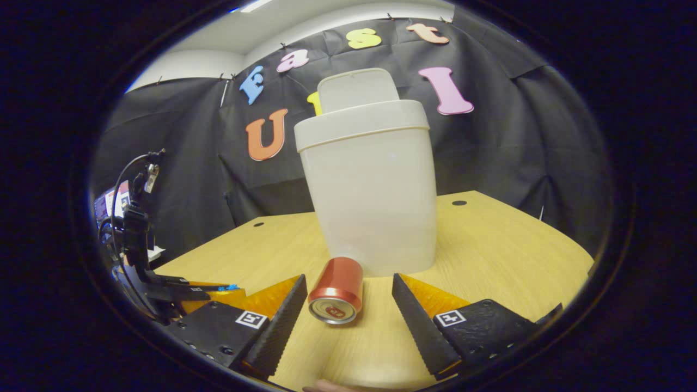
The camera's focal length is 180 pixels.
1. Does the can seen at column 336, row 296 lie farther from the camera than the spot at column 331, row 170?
No
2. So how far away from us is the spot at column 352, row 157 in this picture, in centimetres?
23.0 cm
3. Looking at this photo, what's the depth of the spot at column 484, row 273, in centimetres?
20.0 cm
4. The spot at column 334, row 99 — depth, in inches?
14.6 in
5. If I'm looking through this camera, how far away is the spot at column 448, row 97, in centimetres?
52.1 cm
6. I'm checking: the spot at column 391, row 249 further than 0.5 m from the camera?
No
